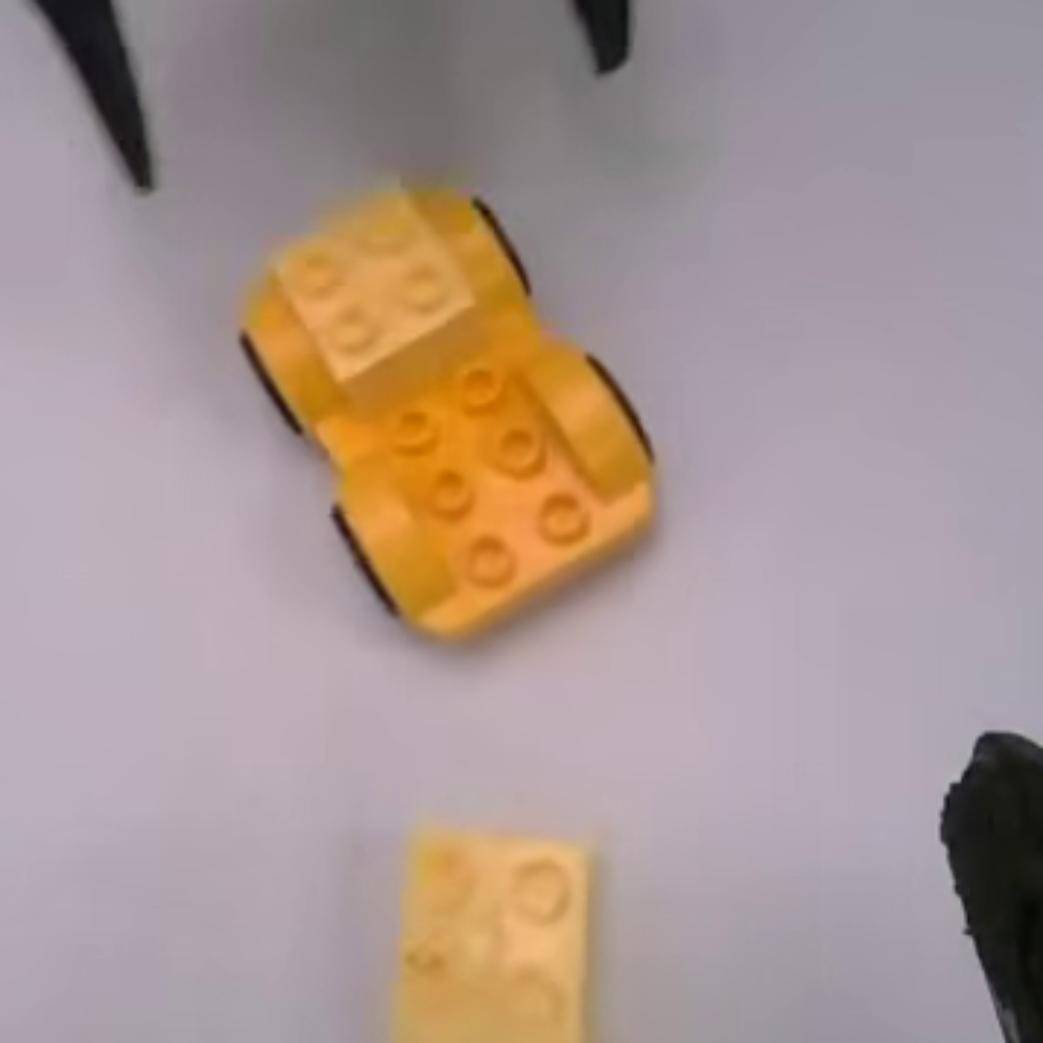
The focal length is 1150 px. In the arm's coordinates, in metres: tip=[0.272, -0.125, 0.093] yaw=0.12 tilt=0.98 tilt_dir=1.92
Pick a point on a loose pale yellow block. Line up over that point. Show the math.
Loose pale yellow block: pixel (492, 959)
Where the gripper would land: (621, 899)
Offset right in the image: about -0.019 m
Offset up in the image: about -0.010 m
Image right, in the arm's axes = (cos(yaw), sin(yaw)) = (cos(0.12), sin(0.12)) = (0.993, 0.120)
Image up, in the arm's axes = (-sin(yaw), cos(yaw)) = (-0.120, 0.993)
Move = offset right * image right + offset up * image up = -0.019 * (0.993, 0.120) + (-0.010) * (-0.120, 0.993) = (-0.018, -0.012) m
Target = tip + move = (0.272, -0.125) + (-0.018, -0.012) = (0.254, -0.137) m
Length of the move = sqrt((-0.018)^2 + (-0.012)^2) = 0.022 m
Lined up already (within 0.02 m)? 0.022 >= 0.02, so no
